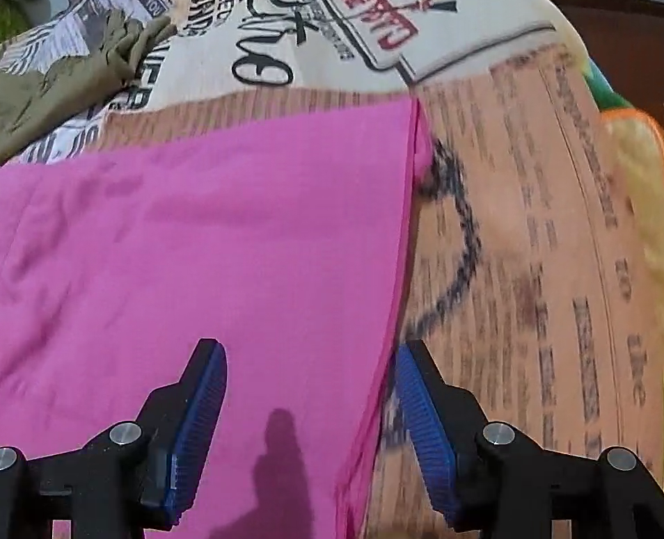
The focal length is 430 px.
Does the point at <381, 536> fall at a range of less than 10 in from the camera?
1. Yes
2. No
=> 1
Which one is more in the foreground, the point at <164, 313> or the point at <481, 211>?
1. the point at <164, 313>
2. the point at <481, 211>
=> 1
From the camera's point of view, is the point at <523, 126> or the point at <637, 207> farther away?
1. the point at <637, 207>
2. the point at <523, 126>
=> 2
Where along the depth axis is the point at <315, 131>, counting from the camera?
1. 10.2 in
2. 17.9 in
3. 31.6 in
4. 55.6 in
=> 1
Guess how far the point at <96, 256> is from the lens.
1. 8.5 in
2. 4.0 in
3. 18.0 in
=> 1
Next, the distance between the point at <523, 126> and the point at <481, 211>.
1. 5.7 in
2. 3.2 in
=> 2
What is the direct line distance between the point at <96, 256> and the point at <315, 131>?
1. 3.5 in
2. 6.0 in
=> 2
